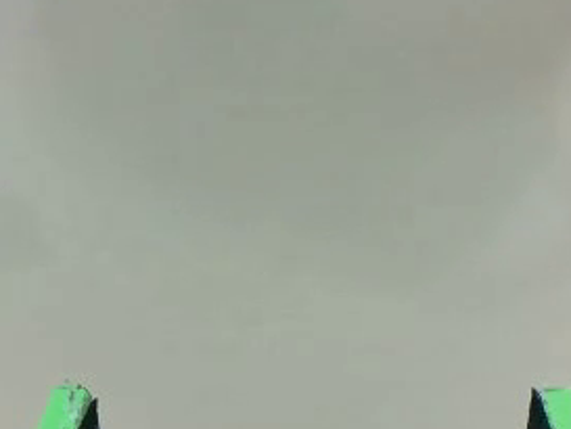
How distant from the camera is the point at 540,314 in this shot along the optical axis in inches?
11.67

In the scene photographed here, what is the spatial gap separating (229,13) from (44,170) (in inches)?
3.78

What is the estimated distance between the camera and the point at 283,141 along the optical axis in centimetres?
29.3

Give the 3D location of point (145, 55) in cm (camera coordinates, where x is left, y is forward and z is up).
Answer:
(5.5, 29.1, 6.3)

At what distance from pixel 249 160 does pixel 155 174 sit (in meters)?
0.036

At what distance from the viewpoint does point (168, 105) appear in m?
0.289

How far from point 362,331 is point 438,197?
6.1 cm

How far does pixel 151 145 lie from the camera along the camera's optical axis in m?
0.286

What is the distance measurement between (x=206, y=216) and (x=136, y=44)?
0.074 meters

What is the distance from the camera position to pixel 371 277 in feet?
0.949

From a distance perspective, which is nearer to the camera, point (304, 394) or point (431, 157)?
point (304, 394)

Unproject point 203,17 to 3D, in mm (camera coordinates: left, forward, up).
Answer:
(33, 297, 79)

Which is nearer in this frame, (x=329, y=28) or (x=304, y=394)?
(x=304, y=394)

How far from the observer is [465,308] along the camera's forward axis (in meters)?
0.292

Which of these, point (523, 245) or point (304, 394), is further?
point (523, 245)

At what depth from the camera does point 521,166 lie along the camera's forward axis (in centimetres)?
30.5

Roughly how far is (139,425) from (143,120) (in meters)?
0.116

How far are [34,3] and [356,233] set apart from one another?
15.9cm

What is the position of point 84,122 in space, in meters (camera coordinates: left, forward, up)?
(0.077, 0.283, 0.035)

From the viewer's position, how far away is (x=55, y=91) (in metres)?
0.284

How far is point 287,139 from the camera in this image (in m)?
0.293
